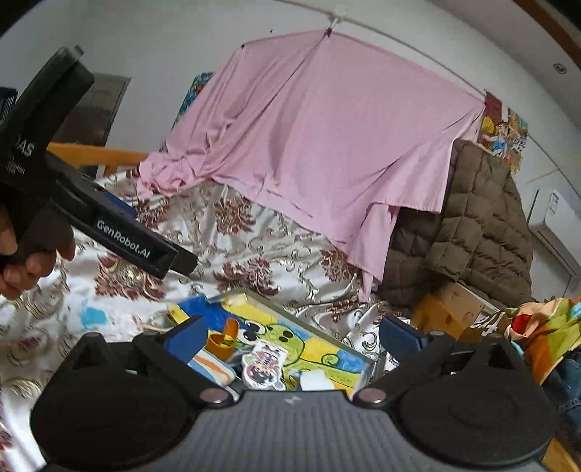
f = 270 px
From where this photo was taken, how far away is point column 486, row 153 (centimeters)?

around 77 cm

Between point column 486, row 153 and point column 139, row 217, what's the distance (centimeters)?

around 117 cm

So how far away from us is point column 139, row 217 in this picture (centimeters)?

around 63 cm

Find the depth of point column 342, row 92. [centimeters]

around 109 cm

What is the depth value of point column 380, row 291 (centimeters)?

around 86 cm

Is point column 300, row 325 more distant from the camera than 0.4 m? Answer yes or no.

yes

